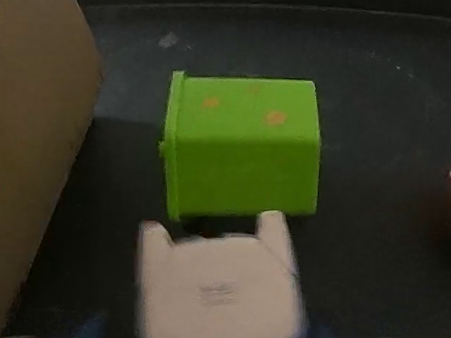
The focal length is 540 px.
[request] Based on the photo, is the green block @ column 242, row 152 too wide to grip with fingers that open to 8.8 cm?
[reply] No
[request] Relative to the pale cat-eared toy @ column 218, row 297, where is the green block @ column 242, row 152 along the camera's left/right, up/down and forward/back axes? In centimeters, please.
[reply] Right 0.7 cm / up 3.6 cm / forward 2.6 cm
